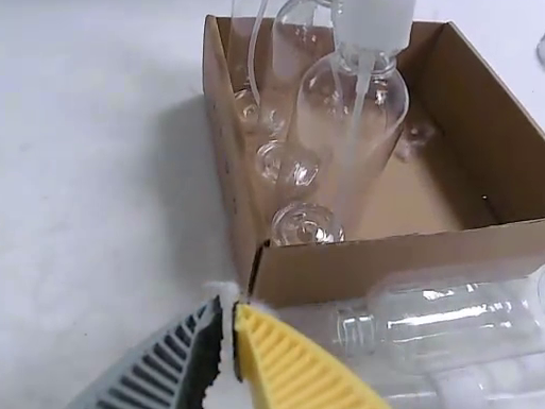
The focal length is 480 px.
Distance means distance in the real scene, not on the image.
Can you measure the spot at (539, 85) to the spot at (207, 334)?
343 millimetres
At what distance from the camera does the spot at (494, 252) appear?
216 millimetres
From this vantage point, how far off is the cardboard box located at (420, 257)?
208 millimetres
